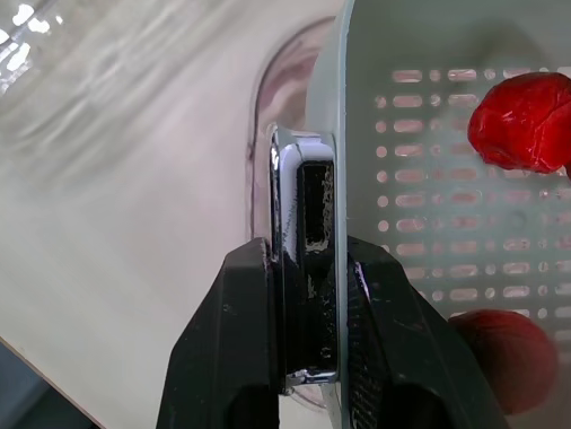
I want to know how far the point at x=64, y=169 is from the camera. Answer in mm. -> 216 millimeters.
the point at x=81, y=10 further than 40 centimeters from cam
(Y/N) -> N.
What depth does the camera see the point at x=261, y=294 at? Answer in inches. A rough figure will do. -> 3 inches.
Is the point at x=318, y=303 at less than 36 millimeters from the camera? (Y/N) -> N.
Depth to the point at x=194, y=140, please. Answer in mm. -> 226 millimeters.
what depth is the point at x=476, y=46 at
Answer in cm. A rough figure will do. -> 14 centimeters.
